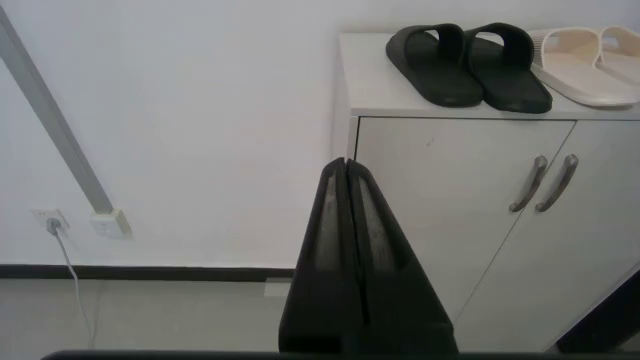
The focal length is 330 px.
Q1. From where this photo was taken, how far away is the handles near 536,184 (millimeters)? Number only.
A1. 402

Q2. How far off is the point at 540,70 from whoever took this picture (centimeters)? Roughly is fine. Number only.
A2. 41

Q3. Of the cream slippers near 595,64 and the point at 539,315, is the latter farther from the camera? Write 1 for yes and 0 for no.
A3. 1

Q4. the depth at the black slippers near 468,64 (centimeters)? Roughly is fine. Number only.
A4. 40

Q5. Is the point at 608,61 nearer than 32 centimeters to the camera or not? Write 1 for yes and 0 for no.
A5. 0

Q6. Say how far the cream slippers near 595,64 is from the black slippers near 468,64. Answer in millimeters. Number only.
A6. 173

